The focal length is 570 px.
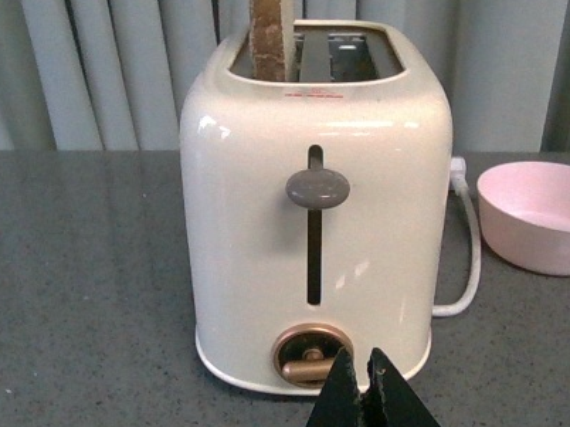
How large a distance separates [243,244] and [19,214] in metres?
0.33

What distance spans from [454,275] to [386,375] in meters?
0.33

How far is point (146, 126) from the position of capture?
2.011 feet

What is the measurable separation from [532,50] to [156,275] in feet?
1.38

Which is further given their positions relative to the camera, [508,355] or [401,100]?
[508,355]

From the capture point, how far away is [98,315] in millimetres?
369

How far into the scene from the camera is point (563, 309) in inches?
14.43

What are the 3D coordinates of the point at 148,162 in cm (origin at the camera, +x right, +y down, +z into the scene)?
(-14.2, -5.3, 59.4)

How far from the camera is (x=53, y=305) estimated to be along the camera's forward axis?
14.93 inches

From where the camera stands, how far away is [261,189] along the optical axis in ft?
0.76

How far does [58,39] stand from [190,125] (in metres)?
0.39

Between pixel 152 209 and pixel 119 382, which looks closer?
pixel 119 382

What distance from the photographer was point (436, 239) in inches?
10.33

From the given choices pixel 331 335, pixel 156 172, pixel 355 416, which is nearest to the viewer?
pixel 355 416

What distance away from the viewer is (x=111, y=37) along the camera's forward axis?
0.57m

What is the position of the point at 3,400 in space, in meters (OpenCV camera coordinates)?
(-0.152, 0.101, 0.303)

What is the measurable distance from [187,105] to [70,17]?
39.0 cm

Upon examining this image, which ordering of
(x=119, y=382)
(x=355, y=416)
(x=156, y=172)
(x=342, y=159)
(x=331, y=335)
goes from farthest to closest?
1. (x=156, y=172)
2. (x=119, y=382)
3. (x=331, y=335)
4. (x=342, y=159)
5. (x=355, y=416)

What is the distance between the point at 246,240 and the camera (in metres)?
0.24

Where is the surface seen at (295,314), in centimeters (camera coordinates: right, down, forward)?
(0.5, 4.7, 26.1)

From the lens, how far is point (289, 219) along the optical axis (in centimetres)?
23.7

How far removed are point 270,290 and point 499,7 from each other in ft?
1.40

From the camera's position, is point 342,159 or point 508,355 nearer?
point 342,159
